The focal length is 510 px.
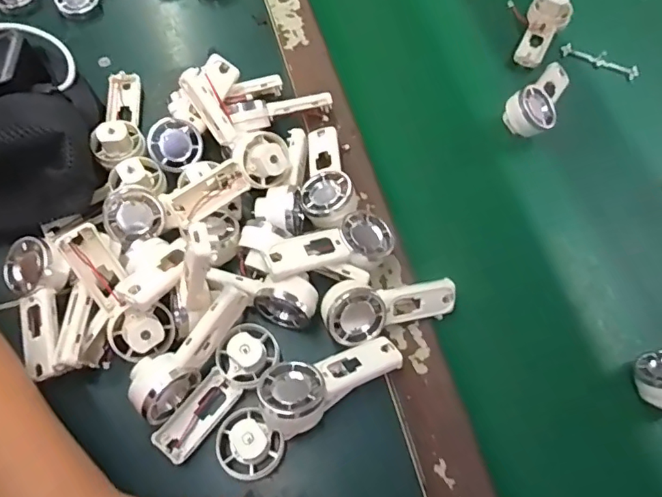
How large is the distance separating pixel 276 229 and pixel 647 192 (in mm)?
309

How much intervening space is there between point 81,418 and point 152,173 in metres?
0.181

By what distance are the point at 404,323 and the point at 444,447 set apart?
0.083 metres

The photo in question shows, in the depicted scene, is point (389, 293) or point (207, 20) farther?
point (207, 20)

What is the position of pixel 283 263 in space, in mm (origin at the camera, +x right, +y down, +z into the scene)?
(-30, 9, 323)

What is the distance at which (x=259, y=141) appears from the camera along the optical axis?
359 millimetres

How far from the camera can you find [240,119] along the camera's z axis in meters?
0.387

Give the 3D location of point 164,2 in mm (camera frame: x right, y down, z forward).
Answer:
(-162, -240, 495)

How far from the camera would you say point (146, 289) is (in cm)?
30.8

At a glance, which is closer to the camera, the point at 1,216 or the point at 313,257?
the point at 313,257

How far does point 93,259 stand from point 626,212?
15.84 inches

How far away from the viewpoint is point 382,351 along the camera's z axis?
328mm

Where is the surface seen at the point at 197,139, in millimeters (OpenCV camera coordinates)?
(-102, -83, 389)

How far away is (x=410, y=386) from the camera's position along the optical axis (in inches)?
13.22

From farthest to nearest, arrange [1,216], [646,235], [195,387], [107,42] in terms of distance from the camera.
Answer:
[107,42]
[646,235]
[1,216]
[195,387]

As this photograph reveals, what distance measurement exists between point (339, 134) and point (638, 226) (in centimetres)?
25.5

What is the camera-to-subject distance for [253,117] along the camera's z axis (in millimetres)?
389

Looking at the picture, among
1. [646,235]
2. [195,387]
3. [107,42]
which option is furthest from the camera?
[107,42]

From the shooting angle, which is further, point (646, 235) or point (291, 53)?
point (291, 53)

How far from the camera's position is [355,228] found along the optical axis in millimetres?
356

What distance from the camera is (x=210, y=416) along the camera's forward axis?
1.052 ft

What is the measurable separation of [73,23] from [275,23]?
188mm

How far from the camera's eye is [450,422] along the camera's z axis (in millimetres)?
324
